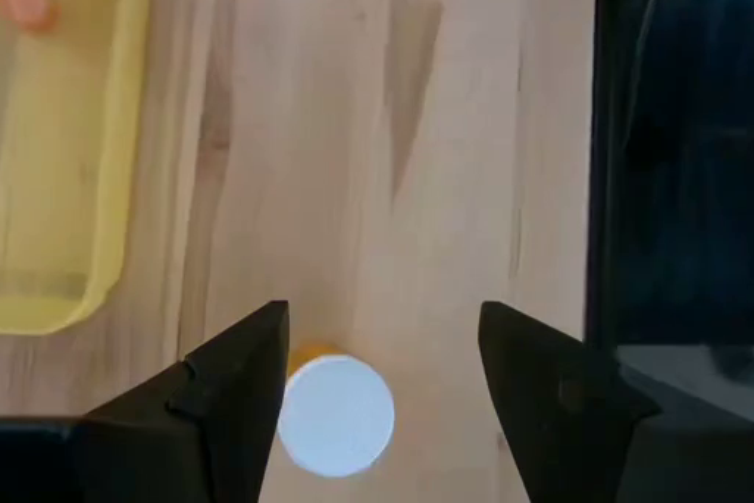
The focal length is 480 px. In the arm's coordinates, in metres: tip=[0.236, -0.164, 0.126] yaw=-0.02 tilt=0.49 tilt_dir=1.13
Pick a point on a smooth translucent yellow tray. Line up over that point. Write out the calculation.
Smooth translucent yellow tray: pixel (9, 105)
Spot straight below the gripper: (311, 305)
Error right in the picture: about -0.146 m
Error up in the picture: about 0.094 m
Picture right, in the arm's axes = (cos(yaw), sin(yaw)) = (cos(-0.02), sin(-0.02)) = (1.000, -0.020)
Picture up, in the arm's axes = (-sin(yaw), cos(yaw)) = (0.020, 1.000)
Move = error right * picture right + error up * picture up = -0.146 * (1.000, -0.020) + 0.094 * (0.020, 1.000) = (-0.144, 0.097) m
Target = tip + move = (0.236, -0.164) + (-0.144, 0.097) = (0.092, -0.067) m
Distance to move = sqrt((-0.144)^2 + 0.097^2) = 0.174 m
Lined up already (within 0.02 m)? 0.174 >= 0.02, so no
